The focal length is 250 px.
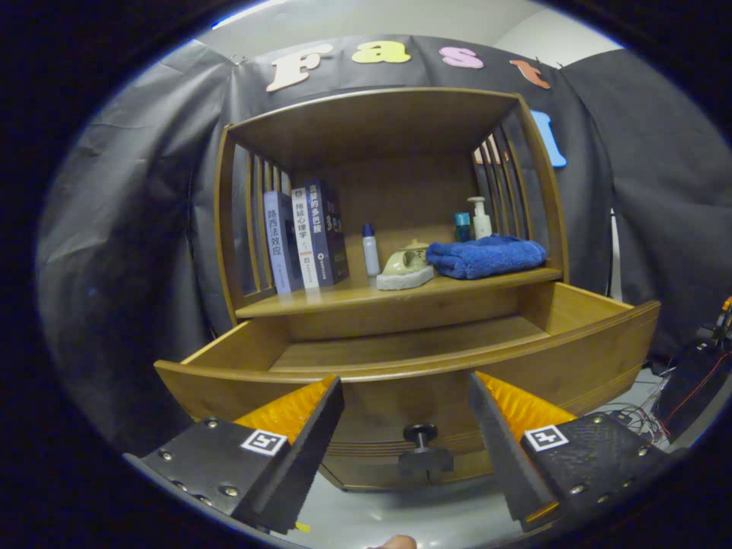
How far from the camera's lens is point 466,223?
56.4 centimetres

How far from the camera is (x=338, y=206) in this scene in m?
0.66

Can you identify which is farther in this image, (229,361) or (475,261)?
(475,261)

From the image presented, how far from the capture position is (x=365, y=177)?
661 millimetres

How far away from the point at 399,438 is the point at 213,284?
28.96 inches

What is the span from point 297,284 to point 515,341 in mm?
455

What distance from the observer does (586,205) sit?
2.036 feet

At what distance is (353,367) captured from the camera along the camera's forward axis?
14.23 inches

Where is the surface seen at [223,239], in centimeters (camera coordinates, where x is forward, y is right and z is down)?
(36.9, -24.2, -6.9)

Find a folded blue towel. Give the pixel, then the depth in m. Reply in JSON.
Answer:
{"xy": [486, 255], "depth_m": 0.339}

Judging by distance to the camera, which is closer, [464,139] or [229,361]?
[229,361]

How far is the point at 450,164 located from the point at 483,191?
0.439 ft

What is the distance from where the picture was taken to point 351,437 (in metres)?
0.15

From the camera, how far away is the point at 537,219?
65.9cm

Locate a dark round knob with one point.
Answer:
[424,449]

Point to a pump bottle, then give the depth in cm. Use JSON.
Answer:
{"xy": [479, 218], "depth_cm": 55.3}

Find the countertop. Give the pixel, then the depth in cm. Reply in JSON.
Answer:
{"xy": [341, 300], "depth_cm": 35.3}

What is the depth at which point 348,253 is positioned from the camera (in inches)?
27.10

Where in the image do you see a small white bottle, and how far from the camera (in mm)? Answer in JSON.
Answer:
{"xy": [370, 251], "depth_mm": 580}

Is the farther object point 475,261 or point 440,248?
point 440,248

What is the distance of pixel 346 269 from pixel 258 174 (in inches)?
13.99

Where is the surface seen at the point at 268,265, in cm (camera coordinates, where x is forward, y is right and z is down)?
(51.3, -21.1, -2.3)
